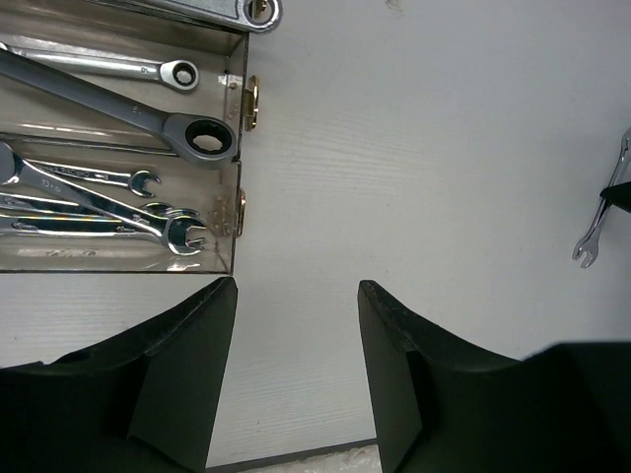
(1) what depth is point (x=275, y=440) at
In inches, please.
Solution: Approximately 15.0 inches.
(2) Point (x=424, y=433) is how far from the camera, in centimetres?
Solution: Approximately 6.8 centimetres.
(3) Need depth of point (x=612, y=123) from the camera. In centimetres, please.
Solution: Approximately 45.8 centimetres.
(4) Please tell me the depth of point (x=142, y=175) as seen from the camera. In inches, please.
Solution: Approximately 11.3 inches.
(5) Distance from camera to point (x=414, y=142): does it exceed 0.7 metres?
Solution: No.
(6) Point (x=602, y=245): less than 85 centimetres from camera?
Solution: Yes.
